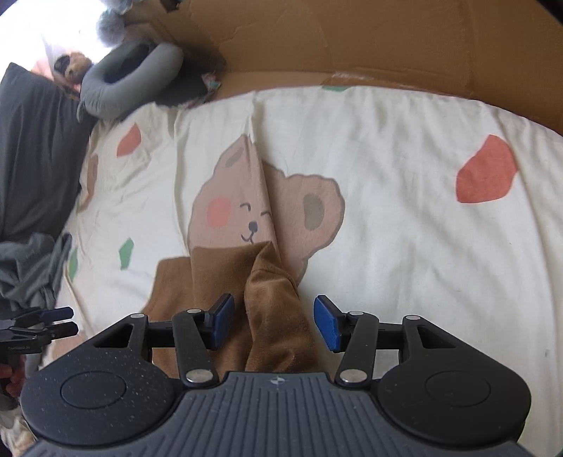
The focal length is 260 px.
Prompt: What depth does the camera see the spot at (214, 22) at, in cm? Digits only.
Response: 34.4

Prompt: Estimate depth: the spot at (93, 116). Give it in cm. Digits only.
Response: 47.1

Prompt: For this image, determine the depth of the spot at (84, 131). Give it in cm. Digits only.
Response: 46.8

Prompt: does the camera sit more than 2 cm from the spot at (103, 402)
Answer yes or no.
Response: yes

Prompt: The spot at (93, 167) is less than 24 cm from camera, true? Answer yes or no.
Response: no

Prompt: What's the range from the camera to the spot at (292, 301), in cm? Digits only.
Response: 14.0

